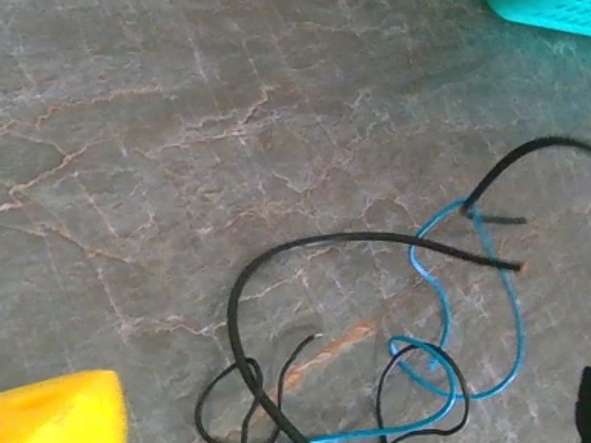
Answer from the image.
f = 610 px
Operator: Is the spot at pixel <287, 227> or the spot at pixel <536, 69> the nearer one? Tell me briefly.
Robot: The spot at pixel <287, 227>.
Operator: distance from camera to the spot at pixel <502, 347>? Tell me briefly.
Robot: About 25.5 cm.
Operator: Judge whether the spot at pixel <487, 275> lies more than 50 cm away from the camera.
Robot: no
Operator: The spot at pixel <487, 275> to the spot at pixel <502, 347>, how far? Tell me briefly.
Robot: Roughly 3.1 cm in a straight line.
